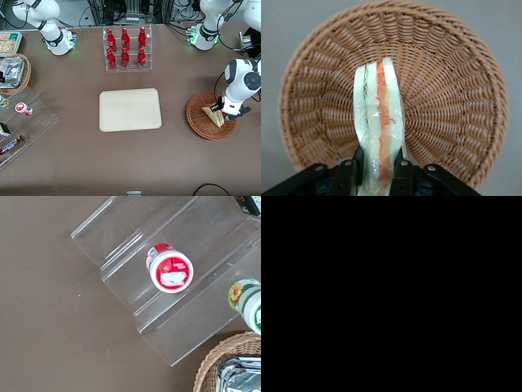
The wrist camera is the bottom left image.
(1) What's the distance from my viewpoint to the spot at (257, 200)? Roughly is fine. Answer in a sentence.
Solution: The spot at (257, 200) sits 44 cm from the camera.
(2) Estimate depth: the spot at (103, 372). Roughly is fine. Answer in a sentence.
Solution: The z-distance from the camera to the spot at (103, 372) is 67 cm.
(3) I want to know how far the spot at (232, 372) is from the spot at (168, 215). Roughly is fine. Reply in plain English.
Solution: Straight-line distance, the spot at (232, 372) to the spot at (168, 215): 30 cm.
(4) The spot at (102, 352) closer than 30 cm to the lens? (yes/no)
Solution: No.
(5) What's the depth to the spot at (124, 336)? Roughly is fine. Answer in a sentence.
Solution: Along the camera's viewing axis, the spot at (124, 336) is 65 cm out.
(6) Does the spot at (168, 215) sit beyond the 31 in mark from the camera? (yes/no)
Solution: No.
